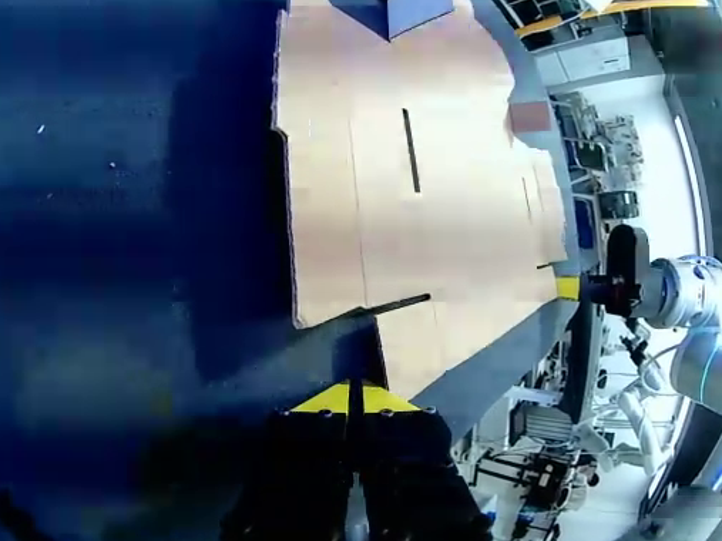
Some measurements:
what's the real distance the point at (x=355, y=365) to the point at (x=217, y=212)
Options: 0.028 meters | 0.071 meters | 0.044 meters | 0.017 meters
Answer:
0.071 meters
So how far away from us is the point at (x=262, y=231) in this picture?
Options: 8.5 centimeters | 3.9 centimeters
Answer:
8.5 centimeters
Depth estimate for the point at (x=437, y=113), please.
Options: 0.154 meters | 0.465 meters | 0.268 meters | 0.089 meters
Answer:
0.154 meters
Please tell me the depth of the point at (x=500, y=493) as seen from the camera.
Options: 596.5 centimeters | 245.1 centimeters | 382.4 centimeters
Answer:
245.1 centimeters
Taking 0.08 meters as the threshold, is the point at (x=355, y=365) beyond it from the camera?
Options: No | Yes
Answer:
Yes
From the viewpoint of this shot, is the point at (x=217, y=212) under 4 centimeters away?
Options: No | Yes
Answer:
No
